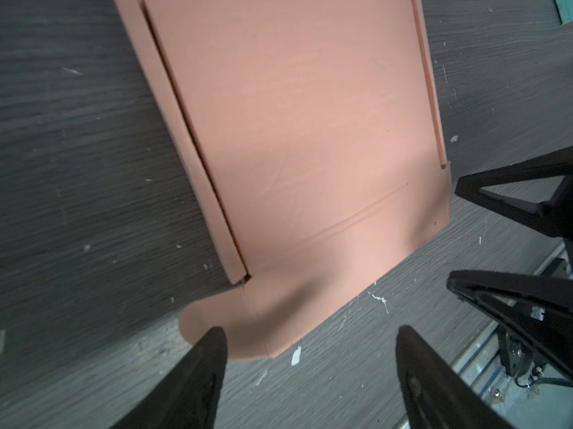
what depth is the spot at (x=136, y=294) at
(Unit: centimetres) It's 12.6 centimetres away.
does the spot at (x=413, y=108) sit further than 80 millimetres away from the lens Yep
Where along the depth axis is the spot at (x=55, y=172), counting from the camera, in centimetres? Roughly 11.0 centimetres.
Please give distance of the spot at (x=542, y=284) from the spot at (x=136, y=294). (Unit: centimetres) Around 19.0 centimetres, point to point.
